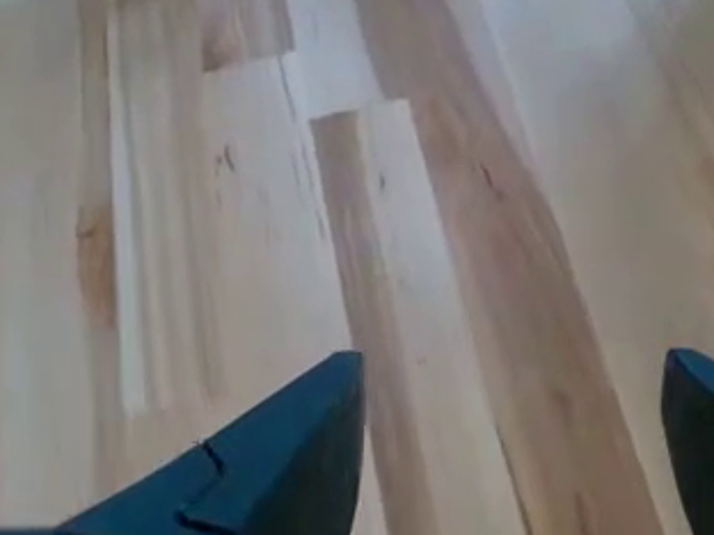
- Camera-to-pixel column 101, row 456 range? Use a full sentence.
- From the lens, pixel column 101, row 456 is about 28.2 cm away.
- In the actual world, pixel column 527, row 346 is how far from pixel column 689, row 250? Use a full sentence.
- Pixel column 527, row 346 and pixel column 689, row 250 are 7.5 cm apart.
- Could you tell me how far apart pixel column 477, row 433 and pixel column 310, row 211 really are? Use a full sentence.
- The distance from pixel column 477, row 433 to pixel column 310, row 211 is 11.4 cm.
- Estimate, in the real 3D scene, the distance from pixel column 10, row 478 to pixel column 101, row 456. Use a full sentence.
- The estimated distance from pixel column 101, row 456 to pixel column 10, row 478 is 3.4 cm.
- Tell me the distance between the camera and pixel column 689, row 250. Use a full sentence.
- The picture puts pixel column 689, row 250 at a depth of 27.4 cm.
